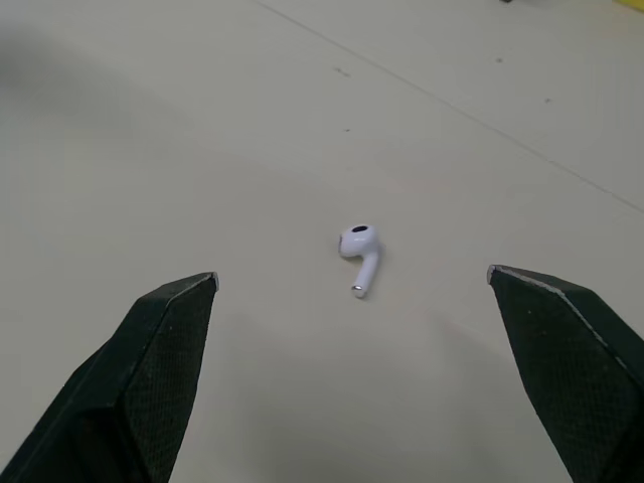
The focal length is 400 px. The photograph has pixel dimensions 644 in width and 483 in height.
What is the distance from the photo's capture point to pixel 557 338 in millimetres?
74

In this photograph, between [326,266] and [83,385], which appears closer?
[83,385]

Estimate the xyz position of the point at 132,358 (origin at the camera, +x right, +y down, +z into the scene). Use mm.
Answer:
(-30, 19, 62)

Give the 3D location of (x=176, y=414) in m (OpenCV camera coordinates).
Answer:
(-0.027, 0.033, 0.074)

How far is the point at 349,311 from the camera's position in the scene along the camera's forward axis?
167 mm

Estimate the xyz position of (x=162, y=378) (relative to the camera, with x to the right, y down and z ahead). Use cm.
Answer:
(-2.7, 2.4, 6.8)

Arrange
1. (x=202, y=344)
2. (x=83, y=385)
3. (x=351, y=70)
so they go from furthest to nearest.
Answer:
(x=351, y=70), (x=202, y=344), (x=83, y=385)

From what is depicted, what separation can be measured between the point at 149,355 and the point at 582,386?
0.244 feet

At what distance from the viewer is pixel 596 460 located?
63 millimetres

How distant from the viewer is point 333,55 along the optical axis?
30.0 centimetres

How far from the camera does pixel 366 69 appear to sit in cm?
29.5

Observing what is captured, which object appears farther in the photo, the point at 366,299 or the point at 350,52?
the point at 350,52

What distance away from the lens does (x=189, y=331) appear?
0.082 metres

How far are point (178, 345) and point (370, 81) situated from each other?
0.262 meters

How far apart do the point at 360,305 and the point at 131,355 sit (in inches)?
4.60

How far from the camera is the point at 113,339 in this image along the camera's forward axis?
0.068 meters

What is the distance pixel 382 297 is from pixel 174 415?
0.114 m

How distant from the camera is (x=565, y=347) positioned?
0.235 ft

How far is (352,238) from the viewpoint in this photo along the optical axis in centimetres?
17.8

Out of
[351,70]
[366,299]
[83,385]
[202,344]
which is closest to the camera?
[83,385]

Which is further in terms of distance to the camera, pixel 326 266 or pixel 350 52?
pixel 350 52

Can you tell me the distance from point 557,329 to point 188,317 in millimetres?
73
